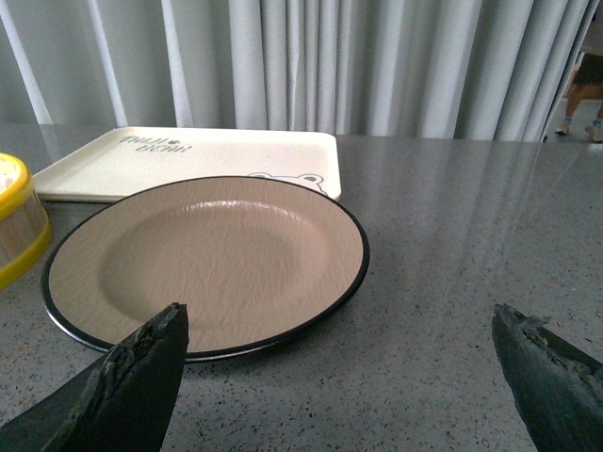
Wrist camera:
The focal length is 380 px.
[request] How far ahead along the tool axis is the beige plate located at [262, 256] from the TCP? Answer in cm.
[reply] The beige plate located at [262, 256]: 18.0 cm.
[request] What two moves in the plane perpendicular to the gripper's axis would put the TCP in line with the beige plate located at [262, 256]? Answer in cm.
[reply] Go 4.1 cm to the left and 10.3 cm down.
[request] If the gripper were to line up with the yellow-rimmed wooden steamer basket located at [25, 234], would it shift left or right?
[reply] The answer is left.
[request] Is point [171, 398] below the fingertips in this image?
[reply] Yes.
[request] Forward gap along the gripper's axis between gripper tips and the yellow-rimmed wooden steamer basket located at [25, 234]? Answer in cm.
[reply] 19.9 cm from the fingertips.
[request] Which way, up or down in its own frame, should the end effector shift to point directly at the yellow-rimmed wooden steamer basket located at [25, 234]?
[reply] Move the gripper down.
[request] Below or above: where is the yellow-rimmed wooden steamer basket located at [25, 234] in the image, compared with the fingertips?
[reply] The yellow-rimmed wooden steamer basket located at [25, 234] appears above the fingertips in the image.
